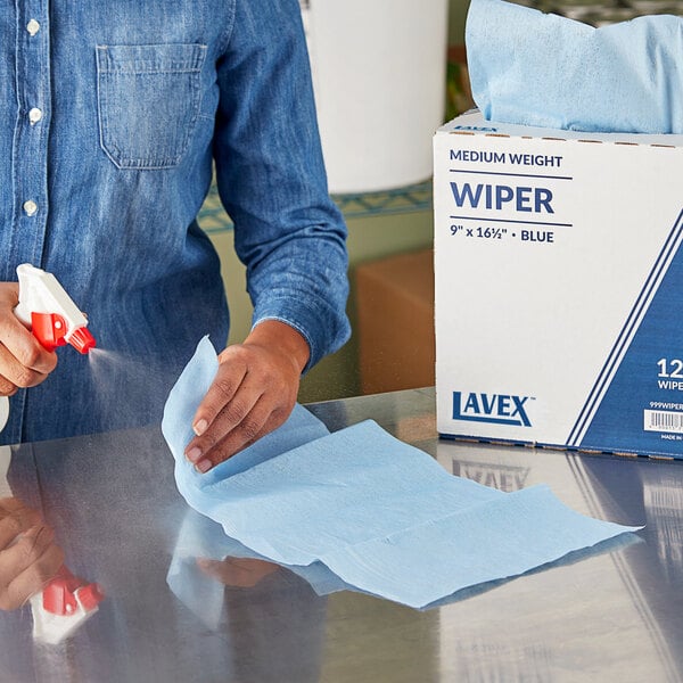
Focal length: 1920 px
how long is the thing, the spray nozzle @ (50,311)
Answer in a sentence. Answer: Taking its longest dimension, the spray nozzle @ (50,311) measures about 0.09 m.
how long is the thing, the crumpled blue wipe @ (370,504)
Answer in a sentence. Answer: Taking its longest dimension, the crumpled blue wipe @ (370,504) measures about 0.40 m.
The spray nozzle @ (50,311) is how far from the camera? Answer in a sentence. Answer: In camera coordinates, the spray nozzle @ (50,311) has a depth of 1.67 m.
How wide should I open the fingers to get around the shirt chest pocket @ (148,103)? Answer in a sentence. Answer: The physical width of the shirt chest pocket @ (148,103) comes out to 0.13 m.
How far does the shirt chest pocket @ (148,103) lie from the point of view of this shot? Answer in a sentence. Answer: The shirt chest pocket @ (148,103) lies at roughly 1.93 m from the camera.
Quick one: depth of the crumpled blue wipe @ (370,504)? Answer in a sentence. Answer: The depth at the crumpled blue wipe @ (370,504) is 1.65 m.
